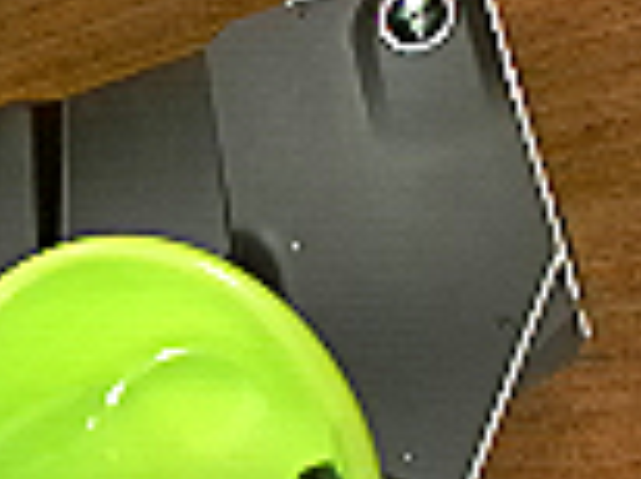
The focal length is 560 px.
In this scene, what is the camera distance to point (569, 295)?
39.3cm

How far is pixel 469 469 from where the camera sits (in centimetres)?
36.8

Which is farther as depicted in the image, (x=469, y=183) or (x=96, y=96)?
(x=96, y=96)

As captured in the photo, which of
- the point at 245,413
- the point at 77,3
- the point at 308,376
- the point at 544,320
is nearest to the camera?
the point at 308,376

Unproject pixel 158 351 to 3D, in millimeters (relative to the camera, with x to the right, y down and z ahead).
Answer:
(-48, 33, 161)

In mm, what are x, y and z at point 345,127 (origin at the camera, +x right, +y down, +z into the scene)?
(18, -86, 436)

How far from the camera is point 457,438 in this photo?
37.2 cm

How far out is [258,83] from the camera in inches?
18.09

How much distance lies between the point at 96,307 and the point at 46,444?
0.041 metres

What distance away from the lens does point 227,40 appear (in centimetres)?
47.4

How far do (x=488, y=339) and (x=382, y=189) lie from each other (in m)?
0.127

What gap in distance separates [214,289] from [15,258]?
0.456 metres

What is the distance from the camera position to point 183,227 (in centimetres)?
49.4

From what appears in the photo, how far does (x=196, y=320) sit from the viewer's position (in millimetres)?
148

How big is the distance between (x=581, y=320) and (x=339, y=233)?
206 mm

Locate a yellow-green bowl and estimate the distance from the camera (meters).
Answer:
[127,401], 0.162 meters

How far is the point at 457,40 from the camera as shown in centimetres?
42.4

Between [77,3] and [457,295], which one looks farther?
[77,3]
